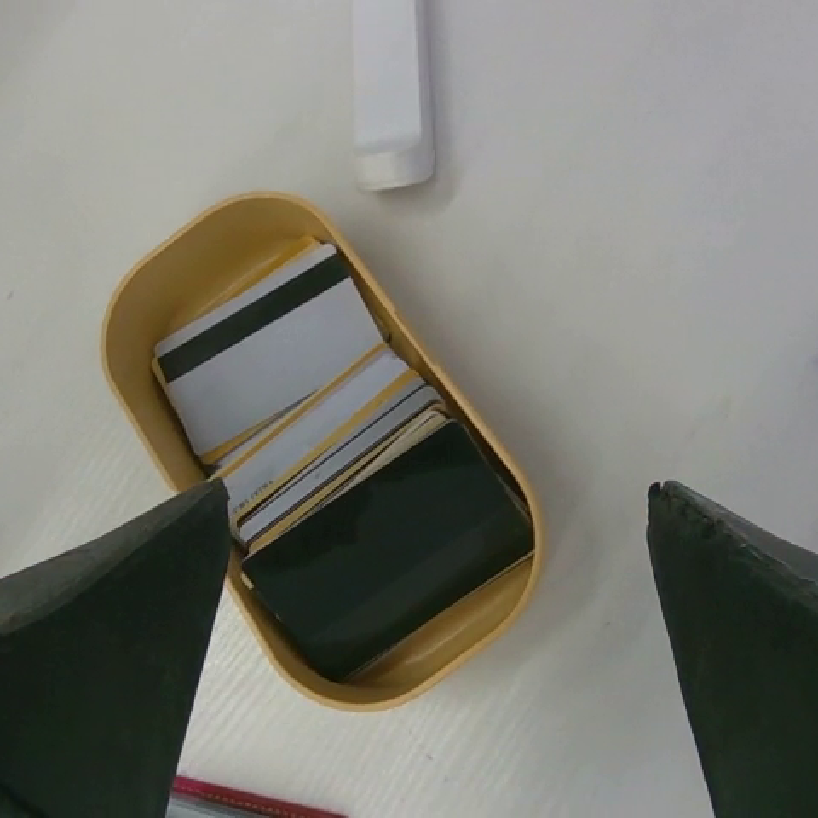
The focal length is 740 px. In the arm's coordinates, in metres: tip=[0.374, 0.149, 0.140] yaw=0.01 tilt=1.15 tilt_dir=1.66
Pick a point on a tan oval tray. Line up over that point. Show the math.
Tan oval tray: at (208, 259)
Going straight down, the gripper lands at: (490, 538)
Gap right in the image ≈ -0.112 m
Gap up in the image ≈ 0.111 m
Image right, in the arm's axes = (cos(yaw), sin(yaw)) = (cos(0.01), sin(0.01)) = (1.000, 0.010)
Image up, in the arm's axes = (-sin(yaw), cos(yaw)) = (-0.010, 1.000)
Move = gap right · image right + gap up · image up = -0.112 · (1.000, 0.010) + 0.111 · (-0.010, 1.000) = (-0.113, 0.110) m
New position = tip + move = (0.374, 0.149) + (-0.113, 0.110) = (0.261, 0.259) m
Distance to move = √((-0.113)² + 0.110²) = 0.158 m
Lined up already (within 0.02 m)? 0.158 ≥ 0.02, so no
